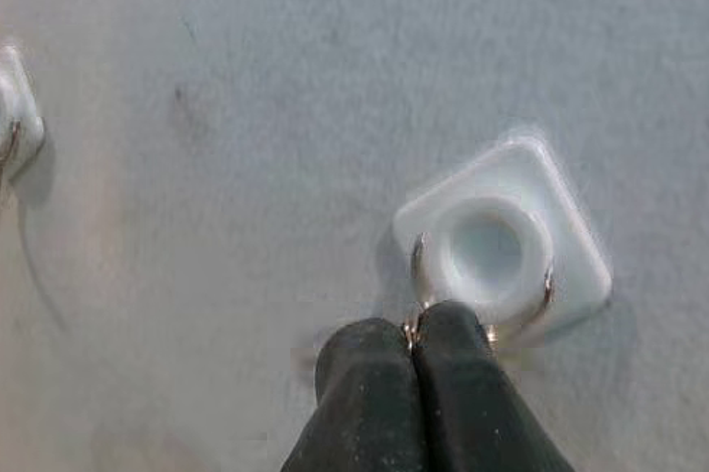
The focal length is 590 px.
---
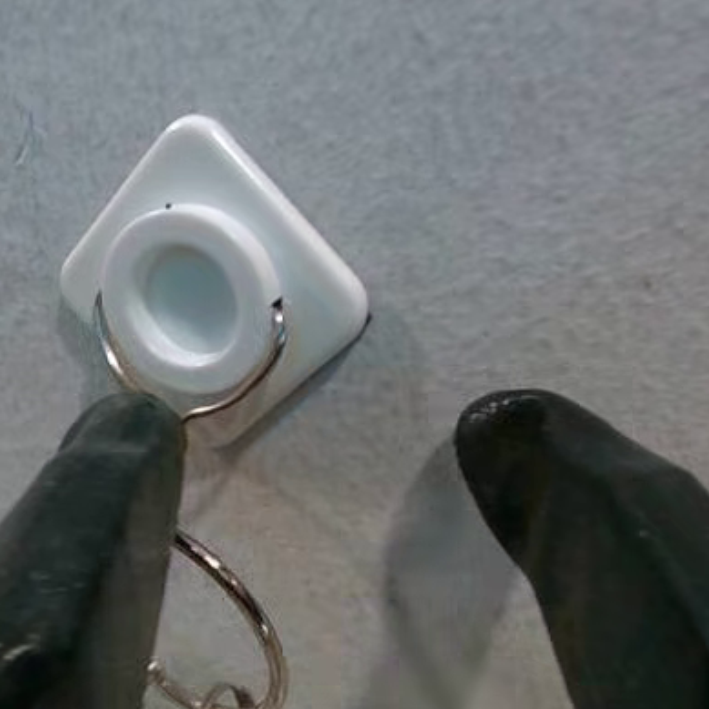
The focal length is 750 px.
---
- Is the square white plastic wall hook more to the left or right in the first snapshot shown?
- right
